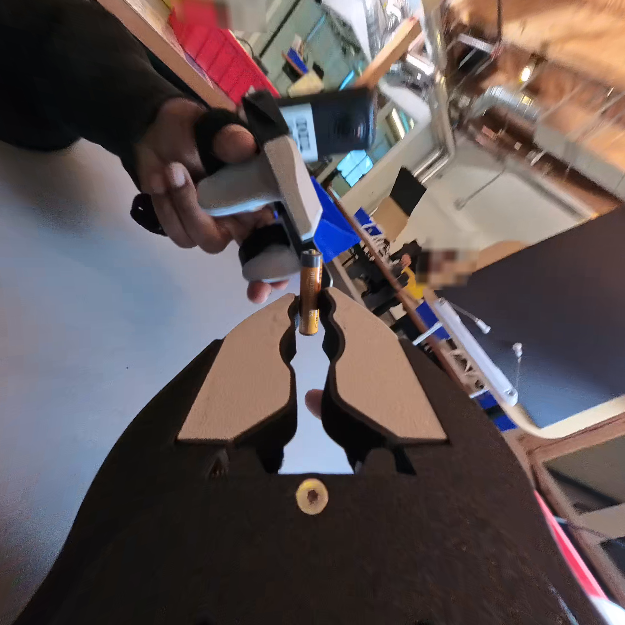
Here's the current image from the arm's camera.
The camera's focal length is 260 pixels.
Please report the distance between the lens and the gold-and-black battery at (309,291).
13 cm.

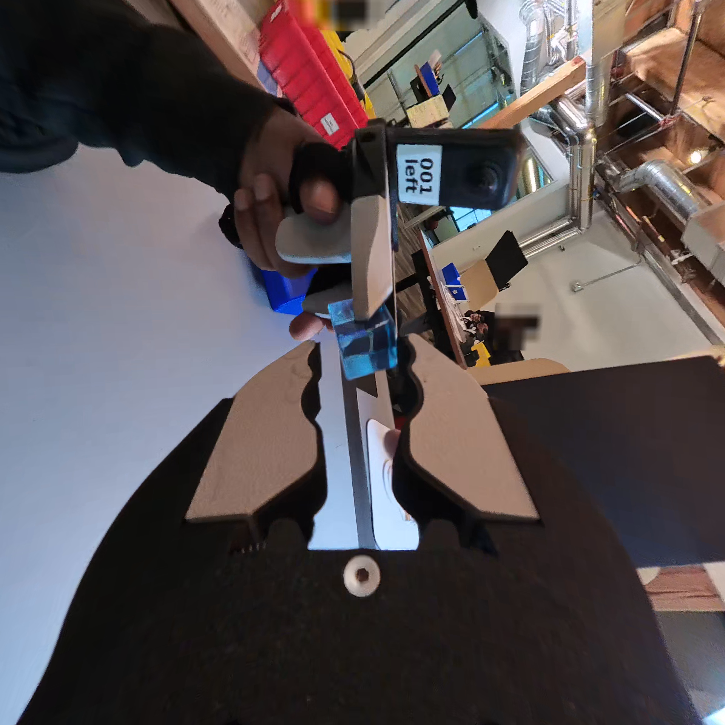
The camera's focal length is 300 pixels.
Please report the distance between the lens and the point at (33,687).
17 cm.

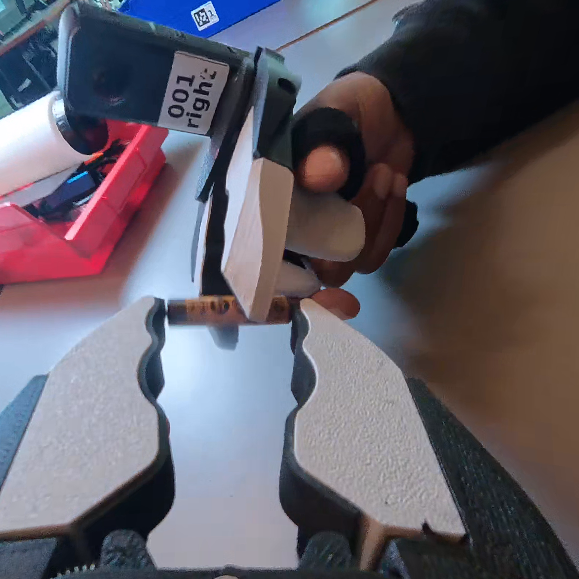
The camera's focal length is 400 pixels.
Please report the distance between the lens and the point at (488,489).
7 cm.

